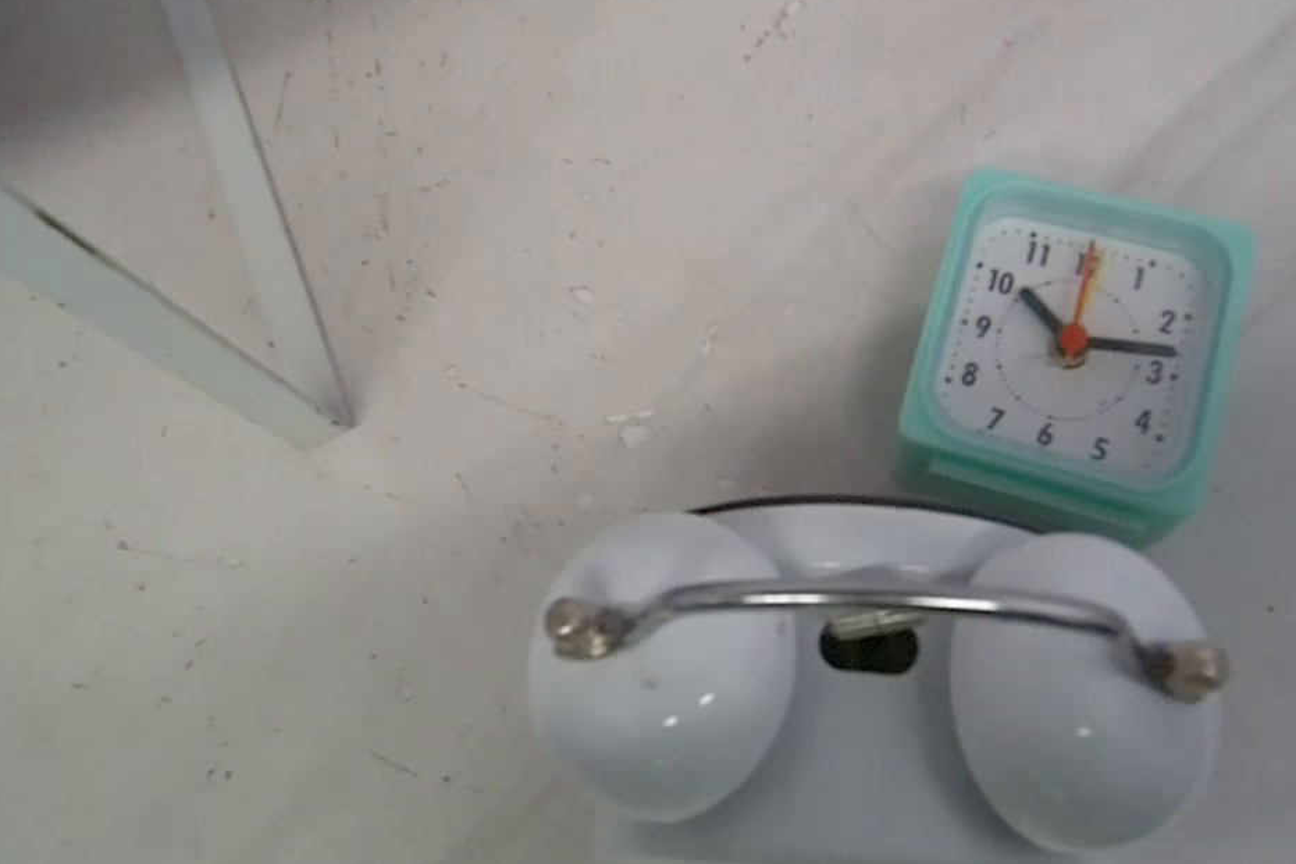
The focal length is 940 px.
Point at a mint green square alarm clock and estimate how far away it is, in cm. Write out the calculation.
Location: (1065, 394)
Opposite edges: (924, 326), (1224, 394)
Size in pixels = √((1224 − 924)² + (394 − 326)²) = 308 px
Actual size ≈ 6.0 cm
Distance = focal length × actual size ÷ size in pixels = 940 × 6.0 ÷ 308 = 18.3 cm
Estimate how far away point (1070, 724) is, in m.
0.10
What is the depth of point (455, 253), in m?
0.23
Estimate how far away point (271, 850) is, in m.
0.21
